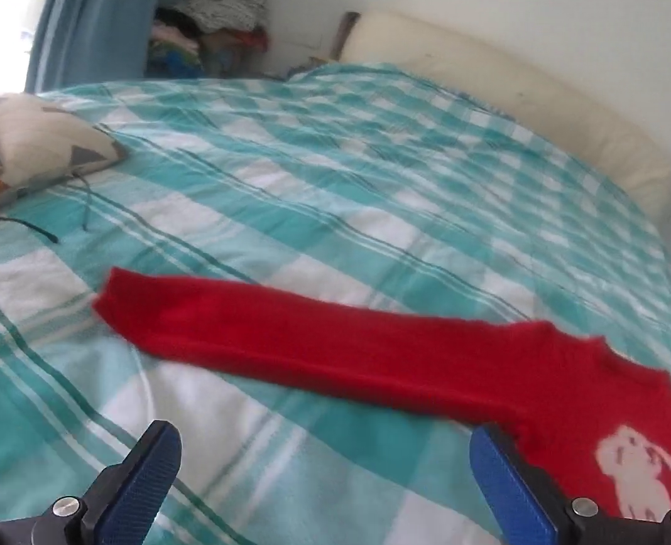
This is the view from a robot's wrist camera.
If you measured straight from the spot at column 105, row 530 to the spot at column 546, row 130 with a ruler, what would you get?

1716 mm

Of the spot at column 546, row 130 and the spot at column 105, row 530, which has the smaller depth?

the spot at column 105, row 530

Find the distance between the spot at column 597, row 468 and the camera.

240 mm

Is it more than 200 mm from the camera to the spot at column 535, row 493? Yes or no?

no

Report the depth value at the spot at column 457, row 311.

361 mm

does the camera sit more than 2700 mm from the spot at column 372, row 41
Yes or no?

no

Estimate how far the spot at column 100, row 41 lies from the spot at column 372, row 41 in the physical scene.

1169 mm

